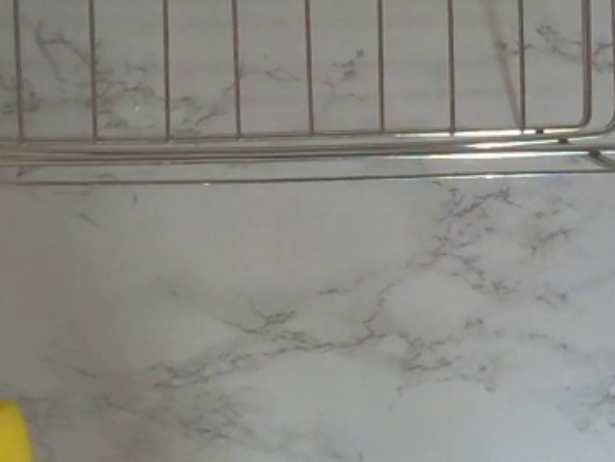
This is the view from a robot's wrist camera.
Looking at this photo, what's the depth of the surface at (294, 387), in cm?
About 31.0 cm
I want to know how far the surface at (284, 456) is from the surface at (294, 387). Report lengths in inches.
About 1.3 in
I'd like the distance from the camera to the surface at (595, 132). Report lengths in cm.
About 29.5 cm
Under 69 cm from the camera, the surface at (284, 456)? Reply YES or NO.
YES
